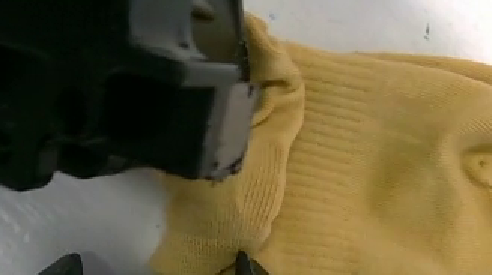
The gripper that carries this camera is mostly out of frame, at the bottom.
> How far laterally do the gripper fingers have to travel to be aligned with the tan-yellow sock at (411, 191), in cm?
Around 6.4 cm right.
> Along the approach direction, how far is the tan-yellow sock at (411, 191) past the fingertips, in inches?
Looks like 0.6 in.
